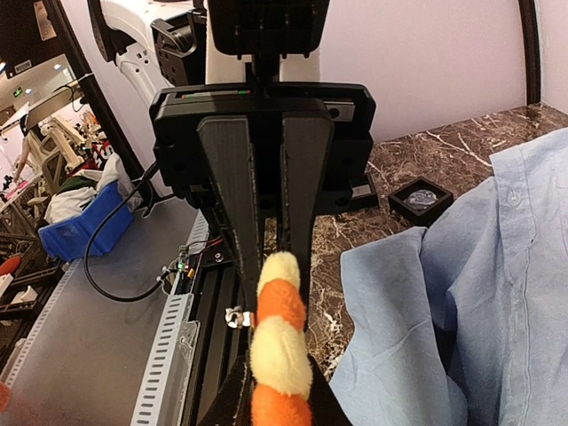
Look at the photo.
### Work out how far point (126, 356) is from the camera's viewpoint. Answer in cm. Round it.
About 35 cm

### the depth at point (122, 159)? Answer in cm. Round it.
About 66 cm

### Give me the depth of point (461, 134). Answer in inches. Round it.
About 20 in

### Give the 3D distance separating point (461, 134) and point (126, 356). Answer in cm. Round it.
About 69 cm

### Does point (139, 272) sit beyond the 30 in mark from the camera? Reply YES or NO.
NO

